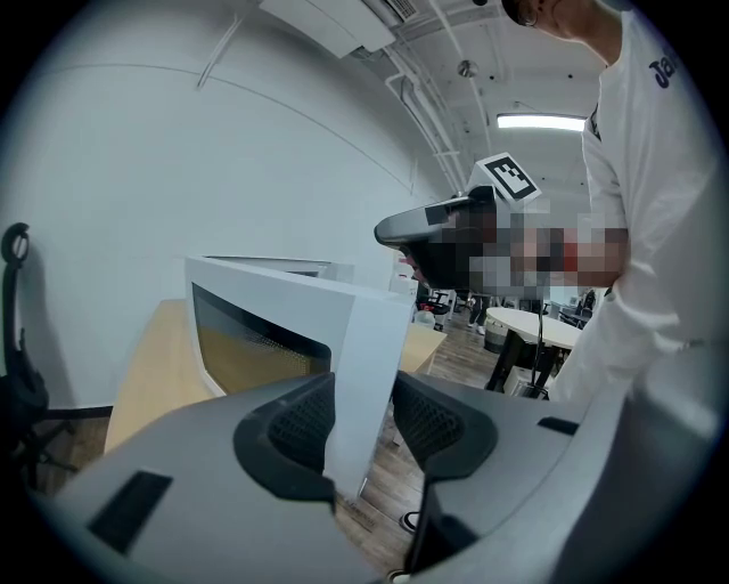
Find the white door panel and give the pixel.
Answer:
(296, 331)

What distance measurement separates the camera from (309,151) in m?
1.17

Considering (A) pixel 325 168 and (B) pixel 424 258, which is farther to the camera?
(A) pixel 325 168

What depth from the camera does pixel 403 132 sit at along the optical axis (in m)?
2.07

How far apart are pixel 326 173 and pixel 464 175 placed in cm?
294.2

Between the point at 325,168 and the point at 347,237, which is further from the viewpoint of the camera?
the point at 347,237

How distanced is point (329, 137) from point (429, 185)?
8.409 feet

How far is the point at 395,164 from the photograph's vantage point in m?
2.08

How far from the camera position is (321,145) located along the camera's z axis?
1232 mm

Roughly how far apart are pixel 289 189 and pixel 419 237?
4.416 ft

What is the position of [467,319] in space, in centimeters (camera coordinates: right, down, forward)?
(269.5, 80.4, 398.5)

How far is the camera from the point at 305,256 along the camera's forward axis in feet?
4.56

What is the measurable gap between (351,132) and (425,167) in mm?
2031

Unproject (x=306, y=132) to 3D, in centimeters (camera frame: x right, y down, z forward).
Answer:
(-45.7, -128.7, 109.8)

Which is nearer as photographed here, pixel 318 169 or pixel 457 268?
pixel 457 268

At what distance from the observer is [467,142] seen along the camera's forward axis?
2.83 m

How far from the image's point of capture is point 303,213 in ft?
4.22

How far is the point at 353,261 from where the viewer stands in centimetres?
183.9
